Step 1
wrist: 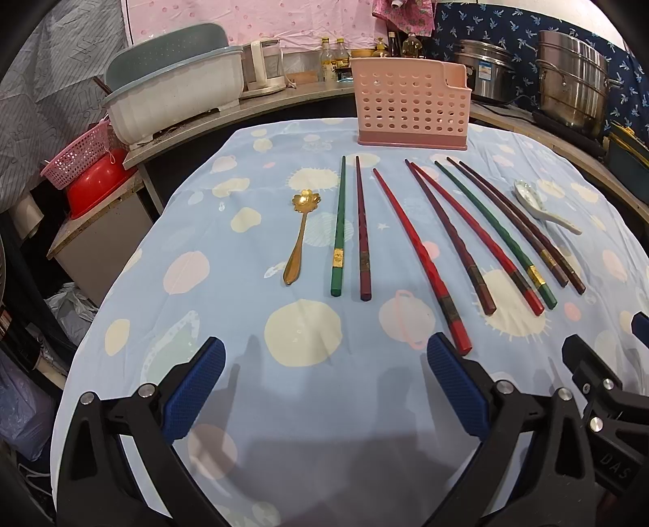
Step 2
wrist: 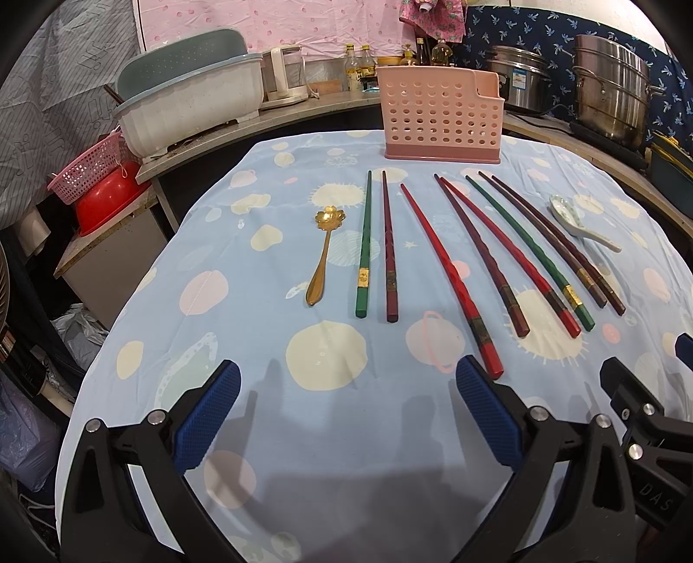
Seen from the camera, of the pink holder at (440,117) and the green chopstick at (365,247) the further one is the pink holder.
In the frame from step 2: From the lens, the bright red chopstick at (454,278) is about 17.7 centimeters away.
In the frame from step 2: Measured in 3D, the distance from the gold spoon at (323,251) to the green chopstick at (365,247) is 3.5 centimeters.
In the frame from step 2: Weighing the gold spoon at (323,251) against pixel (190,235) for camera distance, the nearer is the gold spoon at (323,251).
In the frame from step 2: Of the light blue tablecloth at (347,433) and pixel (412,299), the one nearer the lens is the light blue tablecloth at (347,433).
